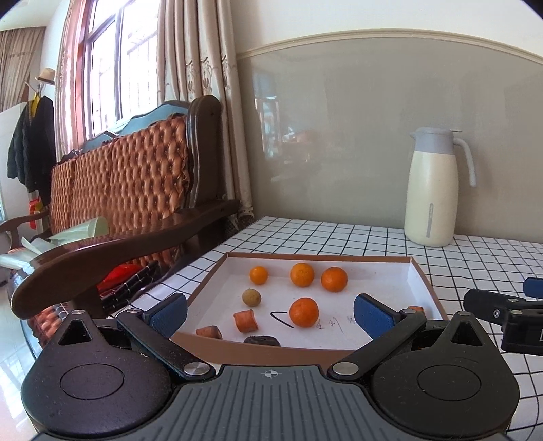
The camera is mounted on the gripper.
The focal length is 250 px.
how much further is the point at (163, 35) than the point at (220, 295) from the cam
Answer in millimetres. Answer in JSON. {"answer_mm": 267}
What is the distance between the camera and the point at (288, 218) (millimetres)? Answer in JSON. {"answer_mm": 768}
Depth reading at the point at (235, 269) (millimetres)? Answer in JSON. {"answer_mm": 449}
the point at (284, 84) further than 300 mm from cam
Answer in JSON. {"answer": true}
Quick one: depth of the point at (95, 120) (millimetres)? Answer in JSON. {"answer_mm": 1448}
